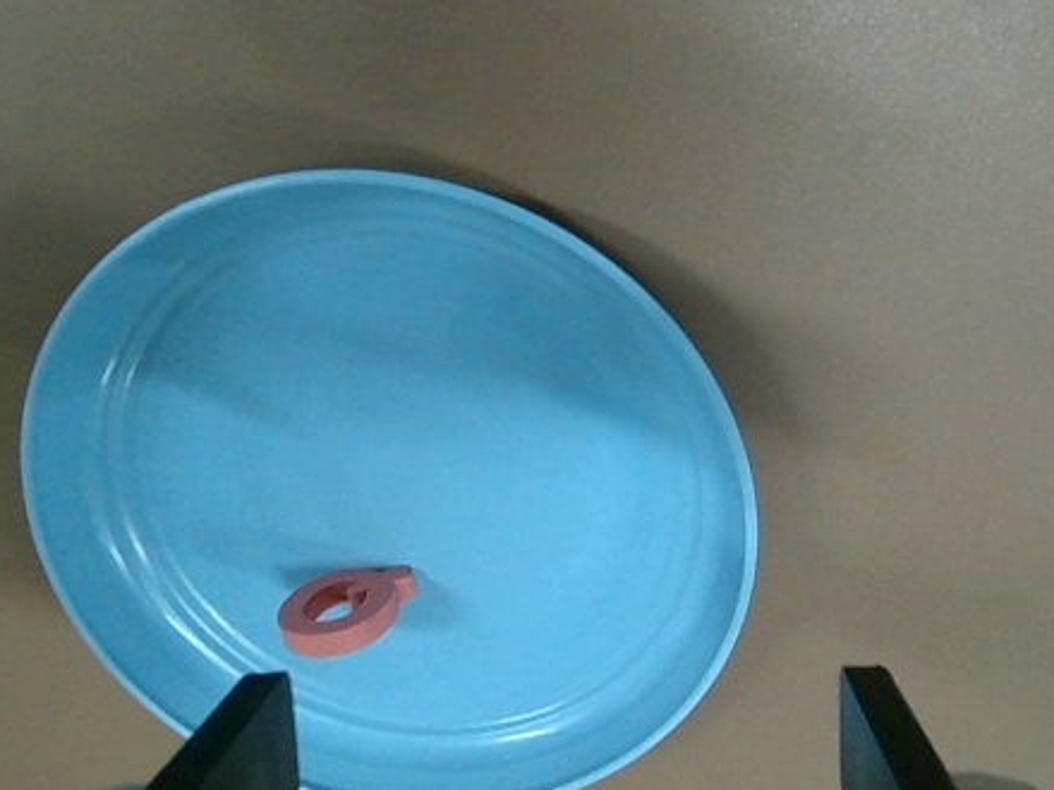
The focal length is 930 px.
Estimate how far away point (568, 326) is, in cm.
24.1
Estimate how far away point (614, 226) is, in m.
0.237
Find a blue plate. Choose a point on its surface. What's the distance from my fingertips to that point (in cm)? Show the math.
Where the fingertips would meet: at (569, 681), depth ~ 16.4 cm
Blue plate: at (324, 374), depth ~ 25.2 cm
Forward = object depth - fingertip depth = 25.2 - 16.4 = 8.8 cm
Right of the fingertips ~ -7.2 cm
Down from the fingertips ~ -5.1 cm
Total distance = sqrt(forward**2 + right**2 + down**2) = sqrt(8.8**2 + (-7.2)**2 + (-5.1)**2) = 12.5 cm
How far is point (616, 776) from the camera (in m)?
0.302
